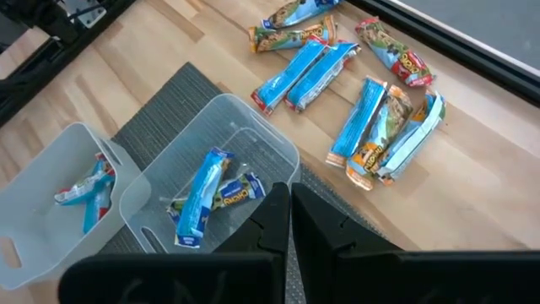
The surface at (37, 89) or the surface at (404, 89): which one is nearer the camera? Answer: the surface at (404, 89)
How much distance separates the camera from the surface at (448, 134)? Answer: 33.2 cm
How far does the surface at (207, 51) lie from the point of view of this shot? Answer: 47.0 cm
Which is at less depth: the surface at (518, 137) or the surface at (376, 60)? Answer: the surface at (518, 137)
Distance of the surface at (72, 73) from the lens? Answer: 54.1 cm
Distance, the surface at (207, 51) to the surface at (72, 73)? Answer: 29.5 cm
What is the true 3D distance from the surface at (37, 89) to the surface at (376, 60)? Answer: 63.3 cm
